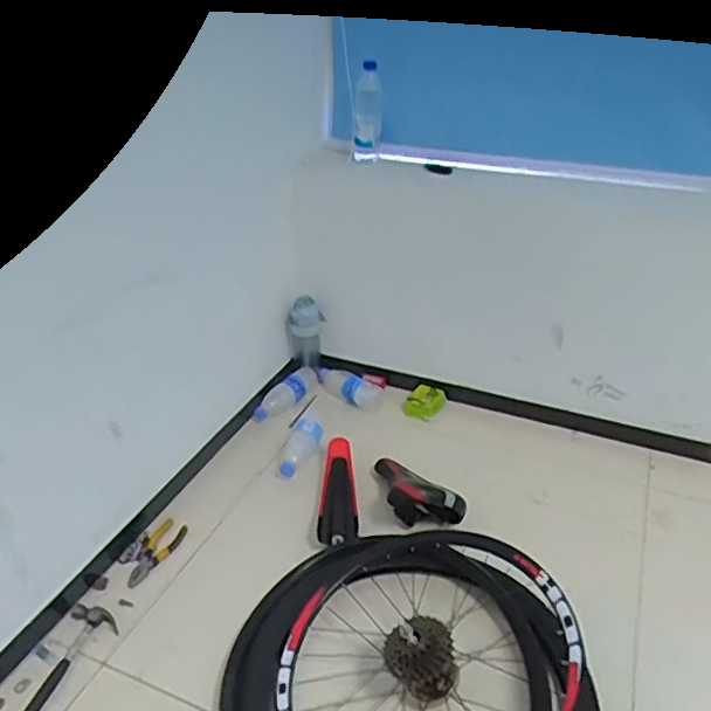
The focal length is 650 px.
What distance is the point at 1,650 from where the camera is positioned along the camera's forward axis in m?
1.01

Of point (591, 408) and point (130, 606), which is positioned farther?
point (591, 408)

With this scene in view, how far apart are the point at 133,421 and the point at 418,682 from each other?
647 millimetres

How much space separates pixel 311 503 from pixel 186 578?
277 millimetres

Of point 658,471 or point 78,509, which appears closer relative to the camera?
point 78,509

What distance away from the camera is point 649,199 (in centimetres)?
117.8

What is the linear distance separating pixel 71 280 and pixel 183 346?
27.4 centimetres

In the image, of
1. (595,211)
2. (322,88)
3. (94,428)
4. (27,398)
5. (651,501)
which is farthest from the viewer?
(322,88)

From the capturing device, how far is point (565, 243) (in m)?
1.37

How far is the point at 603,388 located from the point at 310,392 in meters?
0.70

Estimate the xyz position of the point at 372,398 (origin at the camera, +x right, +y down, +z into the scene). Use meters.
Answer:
(0.042, 0.105, 1.605)

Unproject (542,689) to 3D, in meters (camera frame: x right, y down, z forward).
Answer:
(0.283, 0.506, 0.987)

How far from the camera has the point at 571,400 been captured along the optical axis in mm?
1537

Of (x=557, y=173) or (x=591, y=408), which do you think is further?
(x=591, y=408)

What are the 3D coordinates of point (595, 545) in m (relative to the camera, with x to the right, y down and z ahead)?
(0.469, 0.371, 1.268)

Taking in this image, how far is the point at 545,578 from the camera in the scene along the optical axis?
1.02m

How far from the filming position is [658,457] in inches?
58.54

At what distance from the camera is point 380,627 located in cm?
103.9

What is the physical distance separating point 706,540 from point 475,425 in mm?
532

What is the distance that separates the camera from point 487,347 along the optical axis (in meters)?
1.68

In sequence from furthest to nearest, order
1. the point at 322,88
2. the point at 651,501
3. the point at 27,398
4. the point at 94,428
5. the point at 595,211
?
the point at 322,88
the point at 651,501
the point at 595,211
the point at 94,428
the point at 27,398

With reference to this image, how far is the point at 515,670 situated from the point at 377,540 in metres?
0.34

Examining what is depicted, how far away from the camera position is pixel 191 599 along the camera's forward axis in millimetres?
1144
